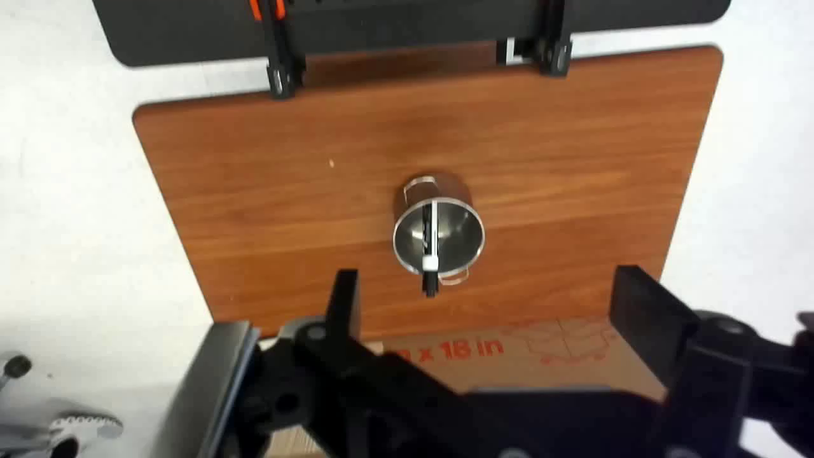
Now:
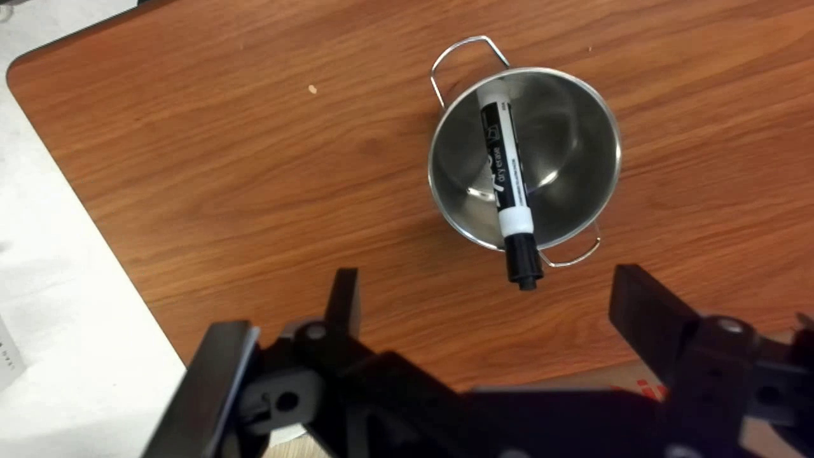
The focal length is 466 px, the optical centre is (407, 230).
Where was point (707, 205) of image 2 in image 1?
[526, 254]
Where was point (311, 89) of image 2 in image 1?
[331, 163]
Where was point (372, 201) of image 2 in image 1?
[351, 226]
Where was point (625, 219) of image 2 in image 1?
[485, 255]
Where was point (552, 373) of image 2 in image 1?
[432, 329]
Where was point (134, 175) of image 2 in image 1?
[205, 189]
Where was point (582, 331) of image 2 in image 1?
[452, 308]
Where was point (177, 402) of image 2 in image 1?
on the gripper
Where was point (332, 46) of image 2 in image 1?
[348, 145]
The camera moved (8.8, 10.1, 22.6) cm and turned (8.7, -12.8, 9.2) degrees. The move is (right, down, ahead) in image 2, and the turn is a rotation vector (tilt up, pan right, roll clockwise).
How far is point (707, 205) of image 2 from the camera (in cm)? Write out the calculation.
Same point in image 1: (526, 254)
Lens distortion: small
Corrected for the turn = (526, 254) rotated by (-8.7, 12.8, -9.2) degrees = (657, 301)
Parallax in y = 301 - 205 = 96 px
Pixels from centre = 301 - 230 = 71 px
Depth = (focal length · move down - pixels from centre · move ahead) / parallax = (466 · 10.1 - 71 · 22.6) / 96 = (4706.6 - 1604.6) / 96 = 3102 / 96 = 32.3 cm
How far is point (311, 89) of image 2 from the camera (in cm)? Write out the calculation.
Same point in image 1: (331, 163)
Lens distortion: small
Corrected for the turn = (331, 163) rotated by (-8.7, 12.8, -9.2) degrees = (432, 239)
Parallax in y = 239 - 89 = 150 px
Pixels from centre = 239 - 230 = 9 px
Depth = (focal length · move down - pixels from centre · move ahead) / parallax = (466 · 10.1 - 9 · 22.6) / 150 = (4706.6 - 203.4) / 150 = 4503.2 / 150 = 30.0 cm
